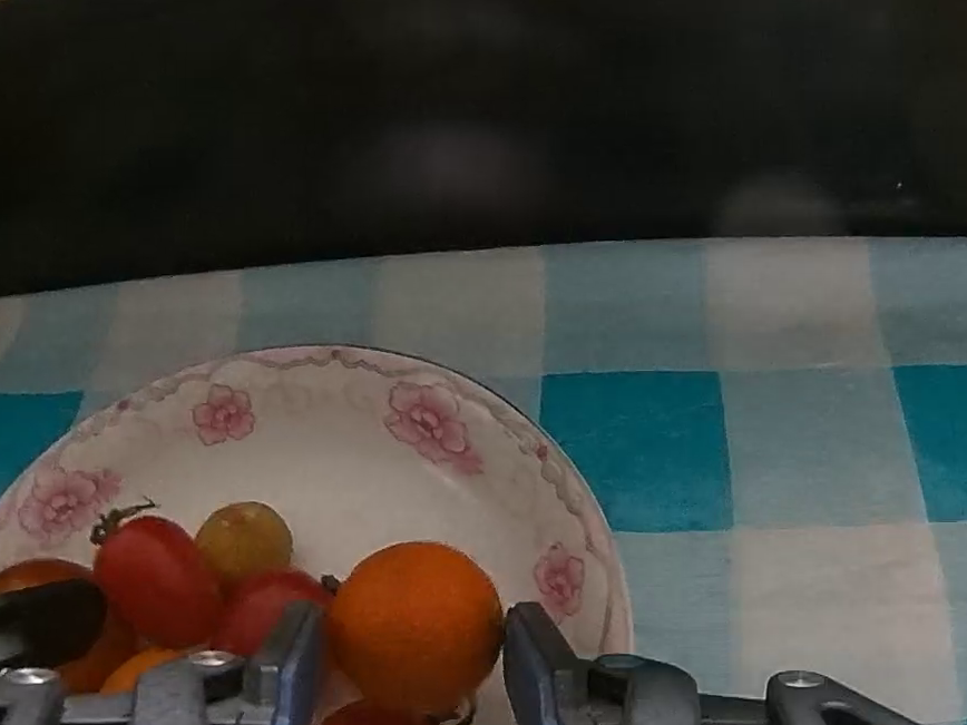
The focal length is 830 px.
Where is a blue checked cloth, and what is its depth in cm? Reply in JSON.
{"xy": [920, 471], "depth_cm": 20.4}
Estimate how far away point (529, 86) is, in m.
0.232
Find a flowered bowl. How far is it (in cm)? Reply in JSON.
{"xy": [363, 446], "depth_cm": 23.5}
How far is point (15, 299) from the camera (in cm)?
34.5
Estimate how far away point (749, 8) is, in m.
0.197
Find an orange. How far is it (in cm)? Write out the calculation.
Location: (413, 617)
Edges: (356, 565), (477, 687)
Span in the image = √((477 − 356)² + (687 − 565)²) = 172 px
Physical span ≈ 2.9 cm
Depth = focal length × physical span / span in the image = 830 × 2.9 / 172 = 14.0 cm
